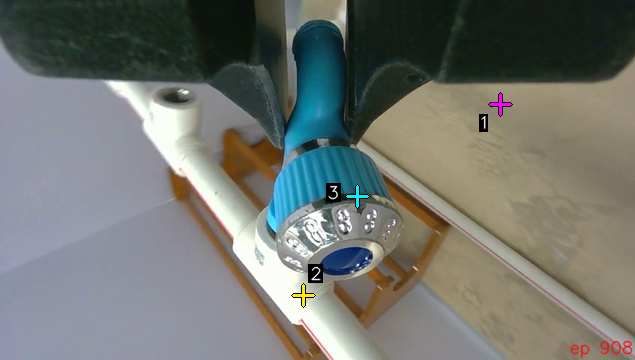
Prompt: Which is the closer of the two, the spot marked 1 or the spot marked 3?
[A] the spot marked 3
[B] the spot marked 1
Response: A

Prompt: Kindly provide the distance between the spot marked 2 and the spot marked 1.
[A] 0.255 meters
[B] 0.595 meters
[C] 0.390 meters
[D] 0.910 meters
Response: C

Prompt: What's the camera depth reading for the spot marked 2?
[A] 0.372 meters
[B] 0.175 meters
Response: B

